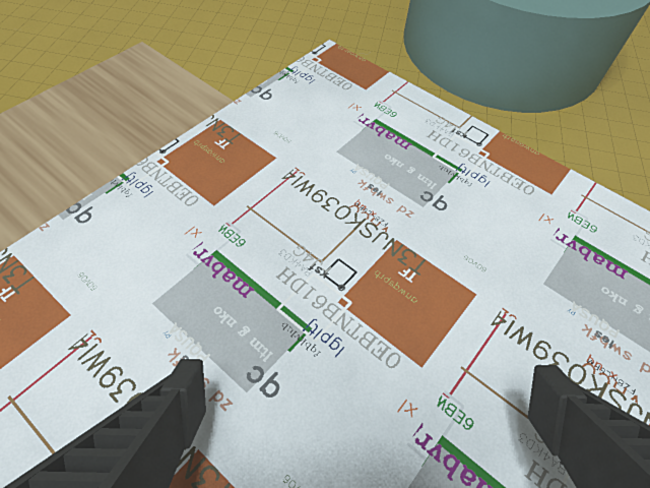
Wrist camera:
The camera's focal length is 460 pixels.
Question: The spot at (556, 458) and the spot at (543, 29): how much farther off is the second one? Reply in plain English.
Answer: 0.054 m farther.

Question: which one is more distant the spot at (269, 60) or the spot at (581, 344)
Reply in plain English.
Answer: The spot at (269, 60) is further.

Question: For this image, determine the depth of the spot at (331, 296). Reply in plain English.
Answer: I'd estimate 0.164 m.

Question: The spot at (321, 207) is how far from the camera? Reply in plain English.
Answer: Looks like 0.186 m.

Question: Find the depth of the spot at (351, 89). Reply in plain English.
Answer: That's 0.229 m.

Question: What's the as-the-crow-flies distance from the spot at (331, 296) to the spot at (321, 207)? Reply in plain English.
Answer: About 0.040 m, straight-line.

